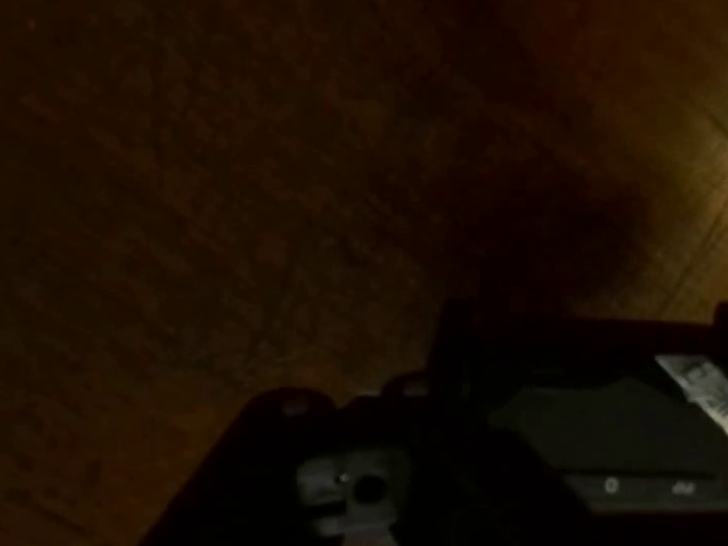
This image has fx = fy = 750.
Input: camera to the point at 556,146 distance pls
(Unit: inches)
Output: 7.5 inches
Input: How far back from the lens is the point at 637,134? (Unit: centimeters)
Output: 18.6 centimeters
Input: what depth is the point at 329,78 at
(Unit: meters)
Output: 0.192 meters
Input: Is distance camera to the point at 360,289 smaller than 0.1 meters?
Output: no
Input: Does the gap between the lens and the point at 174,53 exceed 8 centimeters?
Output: yes
